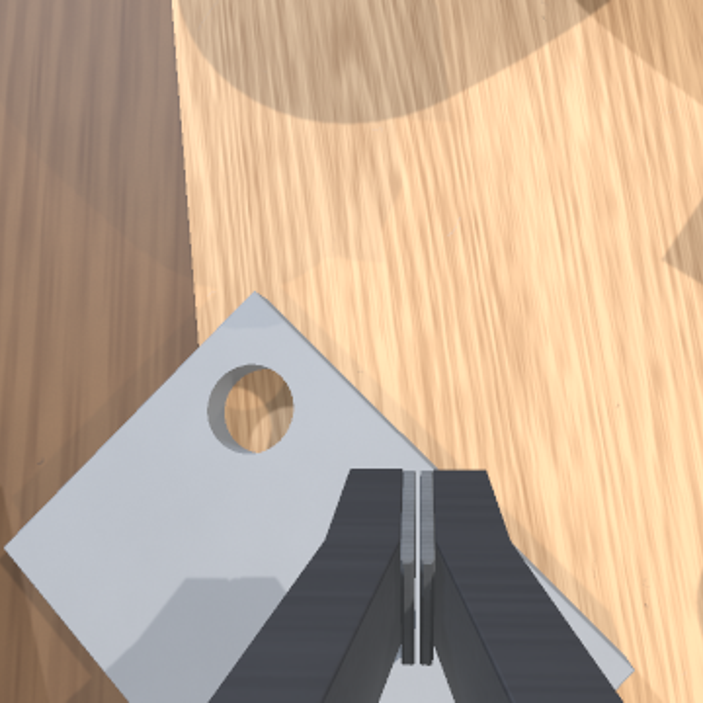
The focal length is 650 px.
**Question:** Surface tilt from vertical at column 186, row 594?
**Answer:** 90°

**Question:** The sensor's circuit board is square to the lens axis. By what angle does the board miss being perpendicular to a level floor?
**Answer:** 76°

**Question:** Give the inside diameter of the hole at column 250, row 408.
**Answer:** 0.024 metres

